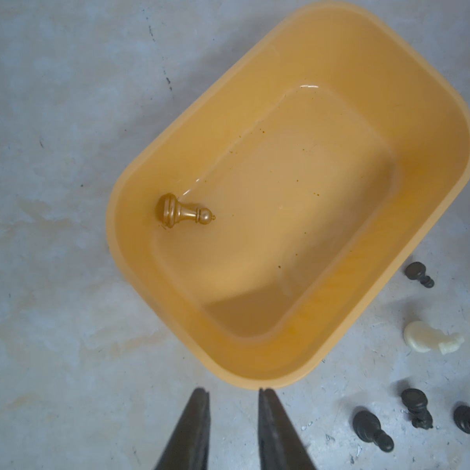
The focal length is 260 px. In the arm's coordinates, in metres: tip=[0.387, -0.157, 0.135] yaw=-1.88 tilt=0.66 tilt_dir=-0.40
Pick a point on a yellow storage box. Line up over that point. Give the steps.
Yellow storage box: at (431, 122)
Where the gripper would land: (217, 355)
Error right in the picture ~ 0.162 m
Error up in the picture ~ 0.151 m
Picture right, in the arm's axes = (cos(yaw), sin(yaw)) = (cos(-1.88), sin(-1.88)) = (-0.304, -0.953)
Picture up, in the arm's axes = (-sin(yaw), cos(yaw)) = (0.953, -0.304)
Move = error right * picture right + error up * picture up = 0.162 * (-0.304, -0.953) + 0.151 * (0.953, -0.304) = (0.095, -0.200) m
Target = tip + move = (0.387, -0.157) + (0.095, -0.200) = (0.482, -0.357) m
Distance to move = sqrt(0.095**2 + (-0.200)**2) = 0.221 m
Lined up to begin with (within 0.02 m)? 0.221 >= 0.02, so no
